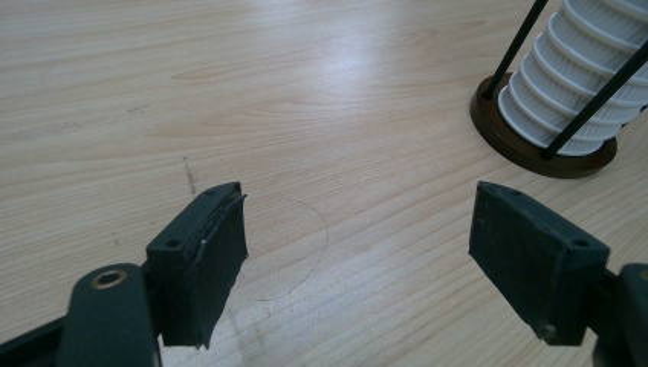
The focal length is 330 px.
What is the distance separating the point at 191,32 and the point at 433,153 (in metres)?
0.226

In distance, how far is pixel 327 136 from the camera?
0.754 ft

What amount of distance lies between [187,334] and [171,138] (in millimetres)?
171

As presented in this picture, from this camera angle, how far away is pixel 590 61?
0.606ft

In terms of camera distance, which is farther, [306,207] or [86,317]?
[306,207]

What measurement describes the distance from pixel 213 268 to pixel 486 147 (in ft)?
0.739

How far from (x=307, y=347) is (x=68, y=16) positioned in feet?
1.082

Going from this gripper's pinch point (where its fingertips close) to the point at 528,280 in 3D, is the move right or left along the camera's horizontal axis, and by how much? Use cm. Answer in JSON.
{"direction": "right", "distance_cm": 3.8}

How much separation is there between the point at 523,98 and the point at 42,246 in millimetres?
299

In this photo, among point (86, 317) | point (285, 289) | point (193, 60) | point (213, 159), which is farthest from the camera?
point (193, 60)

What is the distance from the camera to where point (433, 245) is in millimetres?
189

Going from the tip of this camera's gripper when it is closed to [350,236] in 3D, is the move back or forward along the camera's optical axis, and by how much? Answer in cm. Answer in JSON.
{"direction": "forward", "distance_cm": 7.3}

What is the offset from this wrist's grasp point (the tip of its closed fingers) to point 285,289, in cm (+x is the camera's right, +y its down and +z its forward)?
(-2.9, 4.5, 5.1)

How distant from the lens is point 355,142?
230 mm

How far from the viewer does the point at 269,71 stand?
26.6 centimetres

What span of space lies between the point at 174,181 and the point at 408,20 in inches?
11.14

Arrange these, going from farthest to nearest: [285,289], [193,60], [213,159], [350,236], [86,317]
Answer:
1. [193,60]
2. [213,159]
3. [350,236]
4. [285,289]
5. [86,317]

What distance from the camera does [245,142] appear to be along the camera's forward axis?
0.218 m

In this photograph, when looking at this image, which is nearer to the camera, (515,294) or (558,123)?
(515,294)

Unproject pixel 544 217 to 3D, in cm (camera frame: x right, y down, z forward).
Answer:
(5.0, 0.8, 7.5)

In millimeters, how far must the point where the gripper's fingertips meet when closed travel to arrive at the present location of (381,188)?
99

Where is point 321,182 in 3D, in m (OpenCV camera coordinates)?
(-0.002, -0.001, 0.206)

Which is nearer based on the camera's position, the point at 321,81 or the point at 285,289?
the point at 285,289

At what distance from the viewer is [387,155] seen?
226 millimetres

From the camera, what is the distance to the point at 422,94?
10.65 inches

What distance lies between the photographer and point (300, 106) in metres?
0.245

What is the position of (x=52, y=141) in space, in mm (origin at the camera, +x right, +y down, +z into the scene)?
(-167, -26, 202)
